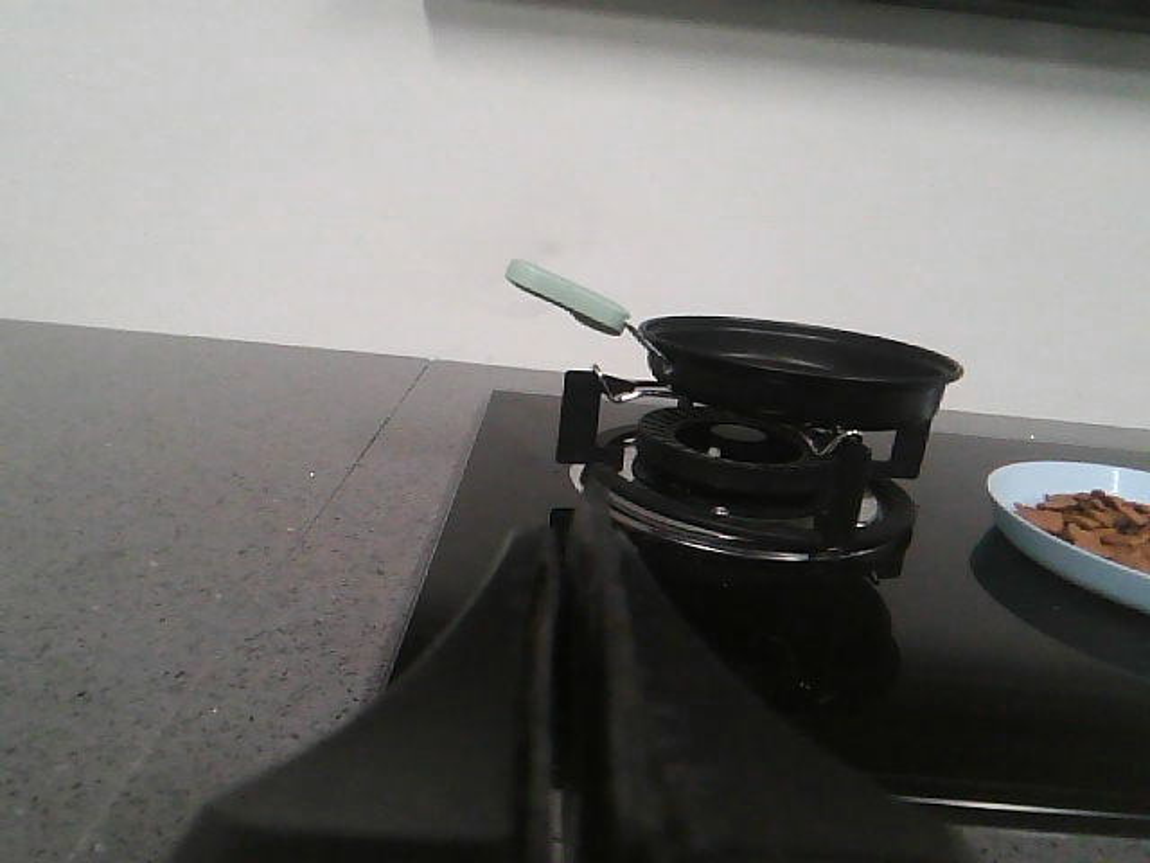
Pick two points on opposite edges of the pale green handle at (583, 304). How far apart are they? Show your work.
True span ≈ 6.4 cm
Edges: (508, 266), (625, 325)
Span in pixels = √((625 − 508)² + (325 − 266)²) = 131 px
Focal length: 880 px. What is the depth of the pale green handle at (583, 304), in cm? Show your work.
Distance = focal length × true span / span in pixels = 880 × 6.4 / 131 = 43.0 cm
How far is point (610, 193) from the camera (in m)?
0.717
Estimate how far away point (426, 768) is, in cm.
6.2
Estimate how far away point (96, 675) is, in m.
0.290
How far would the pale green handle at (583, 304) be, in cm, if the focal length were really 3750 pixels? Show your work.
Distance = focal length × true span / span in pixels = 3750 × 6.4 / 131 = 183.2 cm
